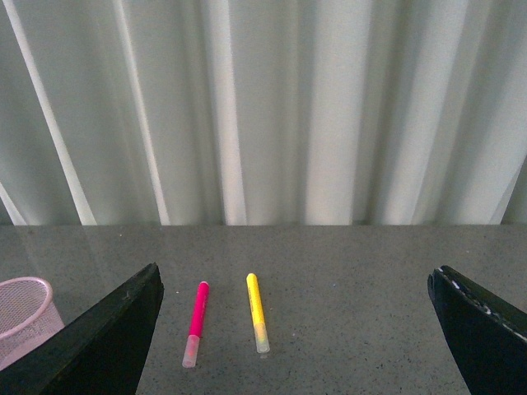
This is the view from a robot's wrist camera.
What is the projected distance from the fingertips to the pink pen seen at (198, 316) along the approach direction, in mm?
The remaining forward travel before the fingers are even with the pink pen seen at (198, 316) is 228 mm.

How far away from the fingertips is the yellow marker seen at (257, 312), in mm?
The gap between the jaw tips and the yellow marker seen at (257, 312) is about 370 mm.

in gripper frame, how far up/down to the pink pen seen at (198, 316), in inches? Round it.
For the arm to point straight at the pink pen seen at (198, 316), its up/down shift in the gripper's frame is 11 in down.

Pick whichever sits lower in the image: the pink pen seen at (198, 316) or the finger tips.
In the image, the pink pen seen at (198, 316) appears lower than the finger tips.

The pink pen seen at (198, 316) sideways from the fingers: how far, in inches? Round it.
The arm's lateral step to align the jaws with the pink pen seen at (198, 316) is 4 in to the left.

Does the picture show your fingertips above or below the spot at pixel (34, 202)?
The fingertips appear below the spot at pixel (34, 202) in the picture.

